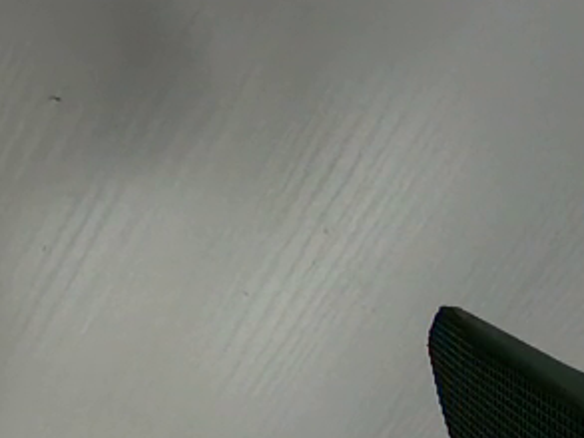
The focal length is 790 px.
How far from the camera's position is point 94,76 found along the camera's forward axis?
18.9 centimetres

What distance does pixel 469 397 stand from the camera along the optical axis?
136 millimetres

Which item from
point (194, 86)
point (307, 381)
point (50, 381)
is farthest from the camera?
point (307, 381)

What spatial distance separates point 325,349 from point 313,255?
0.032m

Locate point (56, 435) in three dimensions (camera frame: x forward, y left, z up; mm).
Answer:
(228, 70, -65)

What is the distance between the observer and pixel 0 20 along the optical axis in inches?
7.05

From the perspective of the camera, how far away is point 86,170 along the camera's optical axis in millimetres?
198

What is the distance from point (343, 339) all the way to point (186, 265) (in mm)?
55

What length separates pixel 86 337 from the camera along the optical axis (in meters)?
0.217

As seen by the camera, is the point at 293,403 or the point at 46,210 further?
the point at 293,403

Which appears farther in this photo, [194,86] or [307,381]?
[307,381]

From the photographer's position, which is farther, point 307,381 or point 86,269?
point 307,381

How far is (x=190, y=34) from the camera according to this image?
191 millimetres

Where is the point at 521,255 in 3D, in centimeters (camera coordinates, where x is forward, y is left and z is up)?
(24.1, -6.8, -1.1)

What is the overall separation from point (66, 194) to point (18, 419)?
7.3cm

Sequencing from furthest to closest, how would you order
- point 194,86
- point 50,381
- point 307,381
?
point 307,381, point 50,381, point 194,86

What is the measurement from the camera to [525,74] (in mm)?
217

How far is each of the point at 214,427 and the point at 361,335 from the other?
53 mm

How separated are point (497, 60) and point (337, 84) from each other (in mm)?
44

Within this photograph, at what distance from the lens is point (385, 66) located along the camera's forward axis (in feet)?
0.678

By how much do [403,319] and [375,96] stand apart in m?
0.071

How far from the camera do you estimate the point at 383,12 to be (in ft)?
0.659

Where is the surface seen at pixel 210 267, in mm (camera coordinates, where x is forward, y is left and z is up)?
(218, 23, -14)
